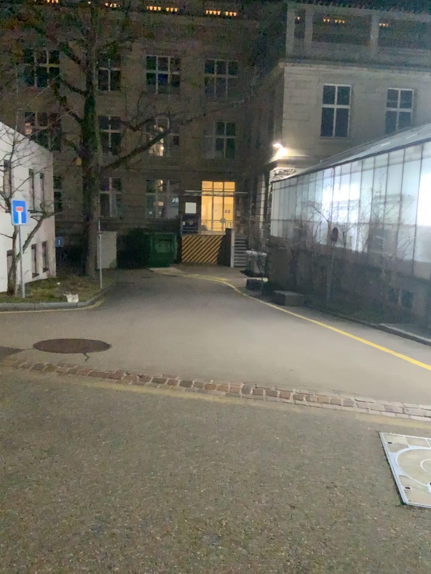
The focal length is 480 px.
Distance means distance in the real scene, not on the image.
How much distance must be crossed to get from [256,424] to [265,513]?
130 centimetres

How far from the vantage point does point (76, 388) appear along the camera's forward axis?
466 centimetres

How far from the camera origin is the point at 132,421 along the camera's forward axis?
13.1ft

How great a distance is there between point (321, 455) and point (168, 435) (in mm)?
1185

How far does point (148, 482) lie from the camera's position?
10.1 ft

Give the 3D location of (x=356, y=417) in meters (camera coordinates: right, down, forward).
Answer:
(1.29, 1.24, 4.34)

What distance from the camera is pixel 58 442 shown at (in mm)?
3545

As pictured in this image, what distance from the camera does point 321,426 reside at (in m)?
4.12

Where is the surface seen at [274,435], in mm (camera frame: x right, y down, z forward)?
(484, 1261, 3902)

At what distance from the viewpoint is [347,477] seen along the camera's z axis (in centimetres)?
328

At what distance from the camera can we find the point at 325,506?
9.59 ft

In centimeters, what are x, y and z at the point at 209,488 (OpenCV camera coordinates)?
(-4, 133, 305)

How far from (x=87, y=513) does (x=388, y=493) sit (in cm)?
190

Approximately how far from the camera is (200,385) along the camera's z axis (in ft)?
16.1

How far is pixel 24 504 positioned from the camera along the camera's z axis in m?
2.76
